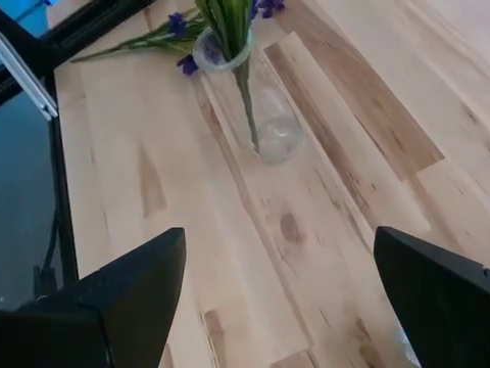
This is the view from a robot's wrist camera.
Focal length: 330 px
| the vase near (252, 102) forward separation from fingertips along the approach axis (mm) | 199 |
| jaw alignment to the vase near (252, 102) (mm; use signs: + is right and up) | -10, 21 |
